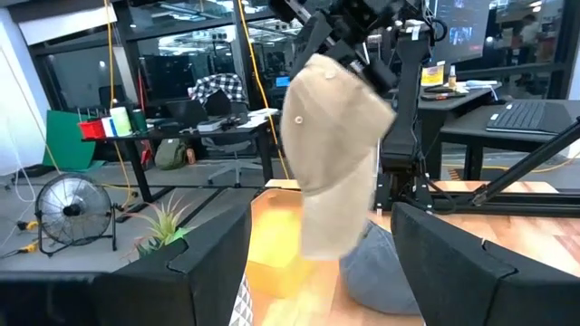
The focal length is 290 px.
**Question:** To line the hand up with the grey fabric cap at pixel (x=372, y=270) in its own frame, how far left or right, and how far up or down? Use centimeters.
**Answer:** right by 10.1 and down by 22.4

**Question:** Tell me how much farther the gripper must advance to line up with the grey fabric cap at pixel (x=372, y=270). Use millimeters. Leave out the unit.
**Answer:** 242

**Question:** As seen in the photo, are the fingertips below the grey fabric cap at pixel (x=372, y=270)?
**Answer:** no

